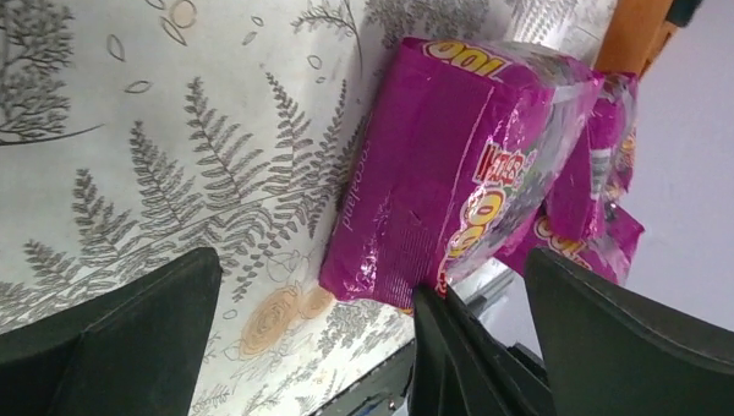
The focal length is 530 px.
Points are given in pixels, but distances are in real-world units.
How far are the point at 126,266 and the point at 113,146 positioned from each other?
4.2 centimetres

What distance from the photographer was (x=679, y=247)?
781 millimetres

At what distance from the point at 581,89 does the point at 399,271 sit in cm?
12.4

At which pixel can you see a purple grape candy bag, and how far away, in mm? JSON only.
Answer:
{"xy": [449, 181], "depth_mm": 207}

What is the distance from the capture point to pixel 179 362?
0.120 metres

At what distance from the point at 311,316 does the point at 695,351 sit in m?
0.232

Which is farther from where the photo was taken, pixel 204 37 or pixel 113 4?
pixel 204 37

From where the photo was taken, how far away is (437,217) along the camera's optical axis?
0.701ft

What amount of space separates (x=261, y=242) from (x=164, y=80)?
0.294ft

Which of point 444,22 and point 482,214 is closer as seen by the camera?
point 482,214

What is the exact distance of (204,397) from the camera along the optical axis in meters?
0.237

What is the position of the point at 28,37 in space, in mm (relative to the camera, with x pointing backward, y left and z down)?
(-105, 68, -34)

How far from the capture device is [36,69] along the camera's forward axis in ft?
0.358

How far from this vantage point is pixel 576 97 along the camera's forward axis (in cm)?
24.9

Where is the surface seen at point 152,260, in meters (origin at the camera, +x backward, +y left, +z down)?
(-0.166, 0.067, 0.016)

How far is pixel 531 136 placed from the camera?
21.6 cm

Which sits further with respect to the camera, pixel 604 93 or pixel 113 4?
pixel 604 93

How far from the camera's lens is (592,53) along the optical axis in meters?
0.552
